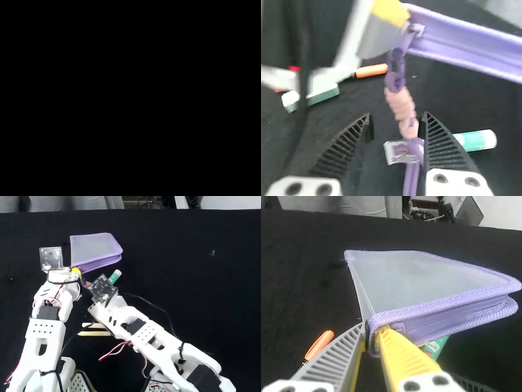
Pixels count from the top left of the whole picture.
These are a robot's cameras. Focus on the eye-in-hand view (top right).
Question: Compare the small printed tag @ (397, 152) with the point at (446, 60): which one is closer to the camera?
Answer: The nearer one is the point at (446, 60).

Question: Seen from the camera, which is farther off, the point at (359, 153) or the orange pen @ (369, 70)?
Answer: The orange pen @ (369, 70) is farther.

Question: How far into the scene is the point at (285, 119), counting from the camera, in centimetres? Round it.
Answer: The point at (285, 119) sits about 21 centimetres away.

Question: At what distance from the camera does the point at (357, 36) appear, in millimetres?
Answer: Roughly 63 millimetres from the viewpoint.

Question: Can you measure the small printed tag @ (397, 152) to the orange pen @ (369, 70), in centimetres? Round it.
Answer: Around 11 centimetres, point to point.

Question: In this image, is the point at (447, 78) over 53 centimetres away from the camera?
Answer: No

